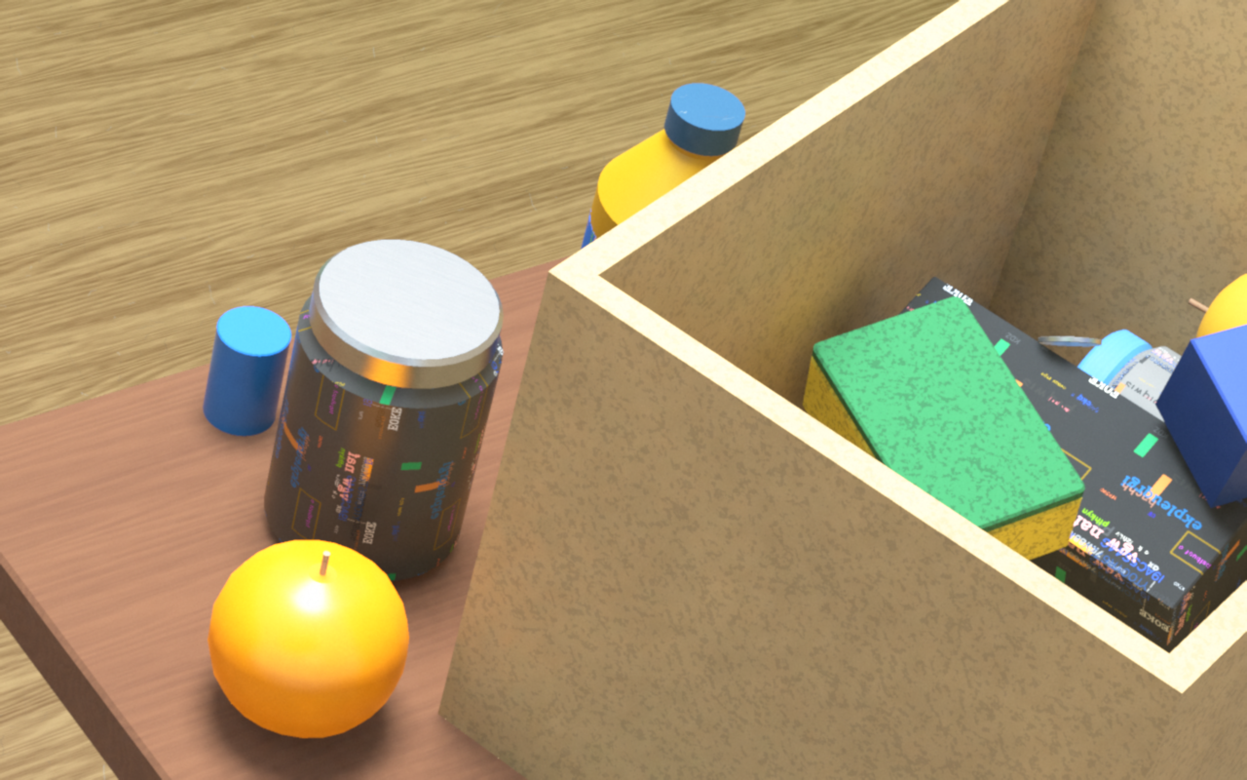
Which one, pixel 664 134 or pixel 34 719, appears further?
pixel 34 719

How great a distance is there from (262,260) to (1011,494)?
1.461 m

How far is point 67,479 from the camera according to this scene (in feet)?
4.740

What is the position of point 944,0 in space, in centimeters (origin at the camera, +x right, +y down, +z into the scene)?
(28.0, -34.0, 320.6)

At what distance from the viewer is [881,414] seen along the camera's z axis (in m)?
1.375

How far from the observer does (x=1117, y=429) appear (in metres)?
1.422

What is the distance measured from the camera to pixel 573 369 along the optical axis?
4.145 feet

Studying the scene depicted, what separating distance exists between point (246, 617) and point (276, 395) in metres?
0.170

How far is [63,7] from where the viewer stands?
2.936 m

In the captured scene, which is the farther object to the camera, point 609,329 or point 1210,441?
point 1210,441

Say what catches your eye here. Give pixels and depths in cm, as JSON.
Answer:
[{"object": "coin", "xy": [1069, 341], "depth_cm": 143.2}, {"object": "sponge", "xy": [949, 422], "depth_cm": 137.5}]

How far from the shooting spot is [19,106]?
2829 millimetres

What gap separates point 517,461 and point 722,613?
0.307 feet

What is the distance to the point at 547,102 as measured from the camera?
9.757 ft

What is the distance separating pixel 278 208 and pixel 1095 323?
1.298 metres

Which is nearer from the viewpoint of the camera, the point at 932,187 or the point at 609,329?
the point at 609,329

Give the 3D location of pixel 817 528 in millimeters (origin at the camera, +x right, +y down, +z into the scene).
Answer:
(65, 46, 1224)

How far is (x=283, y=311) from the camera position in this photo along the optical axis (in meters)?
2.712
